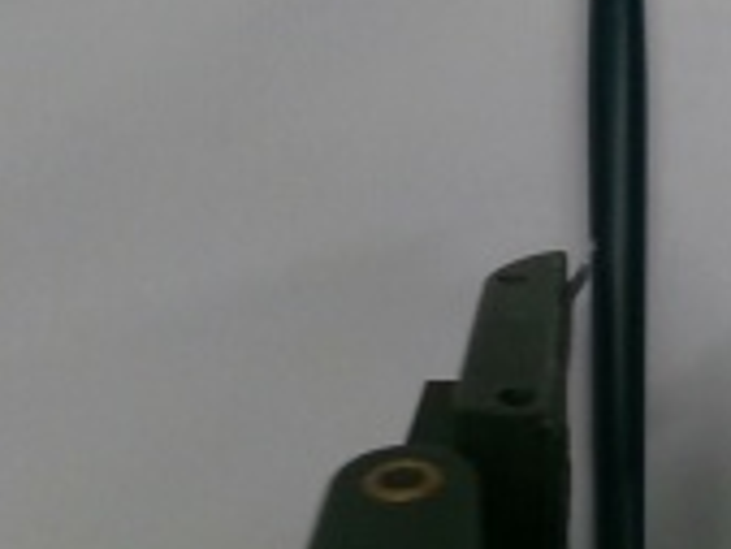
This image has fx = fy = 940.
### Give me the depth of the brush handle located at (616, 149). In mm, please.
125 millimeters

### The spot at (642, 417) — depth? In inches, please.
4.7 inches

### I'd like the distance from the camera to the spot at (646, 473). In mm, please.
118 millimeters

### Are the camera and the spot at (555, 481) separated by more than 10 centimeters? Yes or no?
No

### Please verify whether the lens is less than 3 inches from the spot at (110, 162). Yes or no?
No

